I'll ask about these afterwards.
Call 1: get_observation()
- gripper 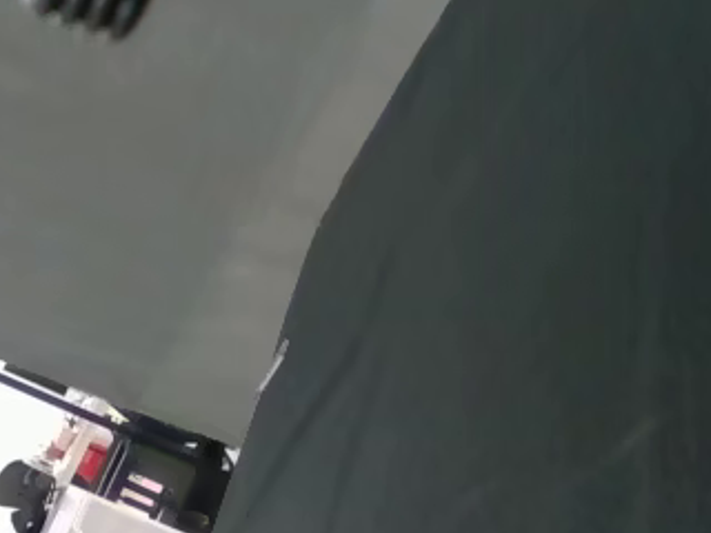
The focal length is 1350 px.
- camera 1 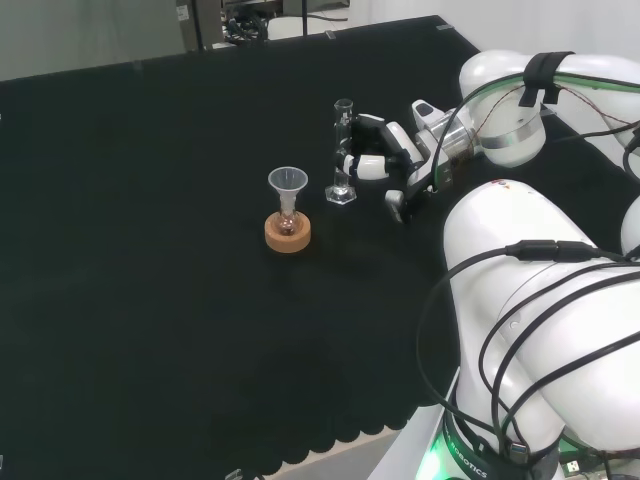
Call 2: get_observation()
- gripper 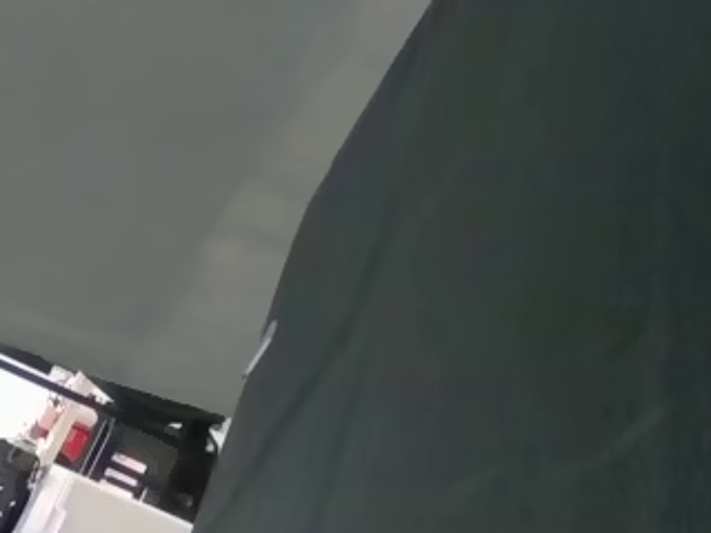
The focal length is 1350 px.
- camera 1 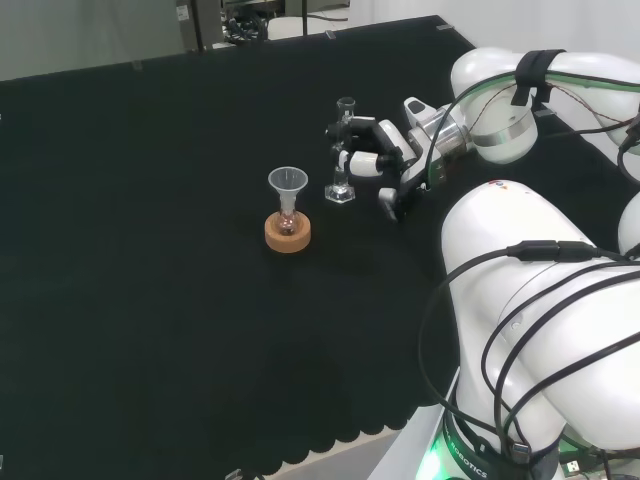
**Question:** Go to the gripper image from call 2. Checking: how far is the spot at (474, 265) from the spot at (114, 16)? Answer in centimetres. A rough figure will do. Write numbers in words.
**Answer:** sixty-nine centimetres

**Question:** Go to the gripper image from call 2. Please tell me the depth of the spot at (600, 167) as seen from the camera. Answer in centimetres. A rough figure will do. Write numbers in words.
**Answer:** thirty-seven centimetres

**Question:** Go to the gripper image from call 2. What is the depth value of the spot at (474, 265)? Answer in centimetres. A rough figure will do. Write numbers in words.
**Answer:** forty-five centimetres

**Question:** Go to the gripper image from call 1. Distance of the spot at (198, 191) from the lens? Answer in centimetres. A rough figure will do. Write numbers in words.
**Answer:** one hundred nineteen centimetres

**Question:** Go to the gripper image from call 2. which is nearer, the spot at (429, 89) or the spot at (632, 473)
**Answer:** the spot at (632, 473)

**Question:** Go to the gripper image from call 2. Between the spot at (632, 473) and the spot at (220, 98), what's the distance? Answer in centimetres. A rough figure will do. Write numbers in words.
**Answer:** eighty-eight centimetres

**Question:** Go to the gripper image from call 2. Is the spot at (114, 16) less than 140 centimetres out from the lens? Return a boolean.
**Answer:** true

